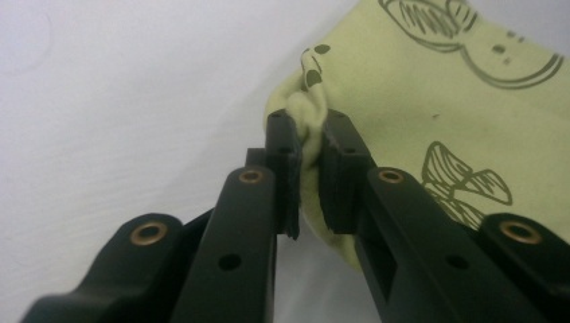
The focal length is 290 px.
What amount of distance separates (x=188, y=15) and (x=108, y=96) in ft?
0.221

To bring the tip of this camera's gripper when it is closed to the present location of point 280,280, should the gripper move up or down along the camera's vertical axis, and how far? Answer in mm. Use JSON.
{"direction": "down", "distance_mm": 51}

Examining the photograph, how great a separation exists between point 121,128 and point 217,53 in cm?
6.4

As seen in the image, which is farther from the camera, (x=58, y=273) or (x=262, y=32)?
(x=262, y=32)

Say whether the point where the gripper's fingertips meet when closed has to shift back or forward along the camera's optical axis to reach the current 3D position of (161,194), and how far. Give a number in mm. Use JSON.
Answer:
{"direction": "forward", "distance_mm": 18}

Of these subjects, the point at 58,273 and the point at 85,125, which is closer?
the point at 58,273

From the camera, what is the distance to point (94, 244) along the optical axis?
11.5cm

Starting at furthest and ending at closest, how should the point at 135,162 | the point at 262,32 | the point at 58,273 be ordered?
the point at 262,32
the point at 135,162
the point at 58,273

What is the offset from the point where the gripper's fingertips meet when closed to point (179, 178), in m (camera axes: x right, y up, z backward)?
(-0.051, -0.012, -0.021)

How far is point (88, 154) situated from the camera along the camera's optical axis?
13.1 centimetres

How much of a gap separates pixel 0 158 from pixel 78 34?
7.6 cm

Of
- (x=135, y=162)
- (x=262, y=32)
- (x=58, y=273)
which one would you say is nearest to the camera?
(x=58, y=273)

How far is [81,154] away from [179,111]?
4.7 cm

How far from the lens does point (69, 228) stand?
117 mm

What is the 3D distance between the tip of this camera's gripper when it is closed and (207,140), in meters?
0.051

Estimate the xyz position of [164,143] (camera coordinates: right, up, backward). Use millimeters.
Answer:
(-56, 9, -136)

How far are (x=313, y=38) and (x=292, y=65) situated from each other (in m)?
0.025

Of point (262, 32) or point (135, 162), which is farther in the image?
point (262, 32)

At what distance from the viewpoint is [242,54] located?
161 millimetres

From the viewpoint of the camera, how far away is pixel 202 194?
0.127m

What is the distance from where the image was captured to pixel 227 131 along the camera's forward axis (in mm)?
140

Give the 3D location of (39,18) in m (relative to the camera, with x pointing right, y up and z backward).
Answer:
(-0.136, 0.080, -0.161)

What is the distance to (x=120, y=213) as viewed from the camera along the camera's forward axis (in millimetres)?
121

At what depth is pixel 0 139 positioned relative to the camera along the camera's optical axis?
0.429 ft

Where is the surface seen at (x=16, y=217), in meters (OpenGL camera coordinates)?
(-0.109, -0.022, -0.117)

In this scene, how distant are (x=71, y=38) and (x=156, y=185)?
0.335 feet

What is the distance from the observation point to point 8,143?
13.0cm
